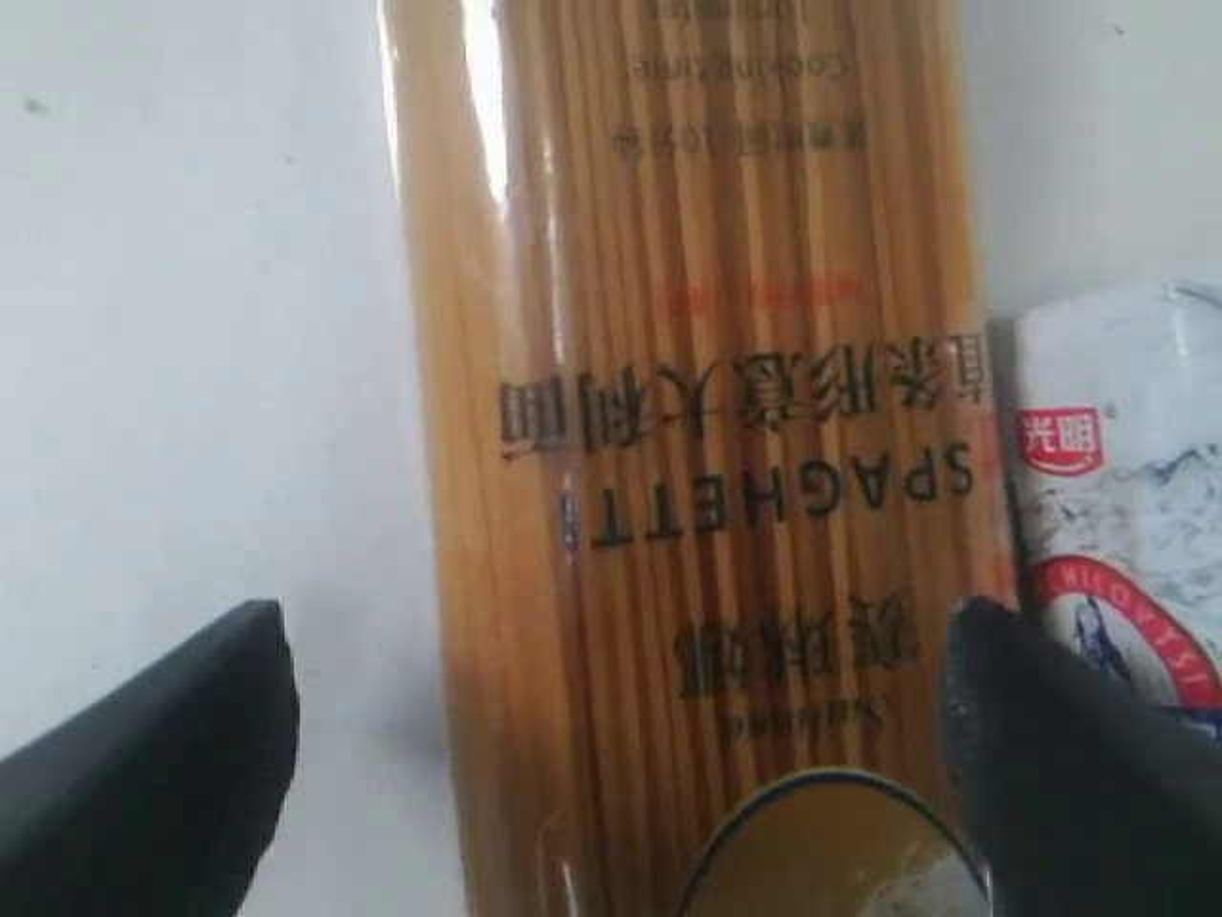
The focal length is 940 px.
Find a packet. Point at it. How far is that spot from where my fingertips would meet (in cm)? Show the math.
Where the fingertips would meet: pixel (622, 665), depth ≈ 12.0 cm
Packet: pixel (726, 383), depth ≈ 12.8 cm
Ahead = object depth - fingertip depth = 12.8 - 12.0 = 0.8 cm
Right of the fingertips ≈ 1.4 cm
Down from the fingertips ≈ -3.6 cm
Distance = √(ahead² + right² + down²) = √(0.8² + 1.4² + (-3.6)²) = 3.9 cm
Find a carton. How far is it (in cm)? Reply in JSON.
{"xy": [1127, 497], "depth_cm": 13.5}
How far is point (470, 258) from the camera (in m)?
0.127
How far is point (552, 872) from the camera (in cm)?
12.1
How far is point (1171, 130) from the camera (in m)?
0.183
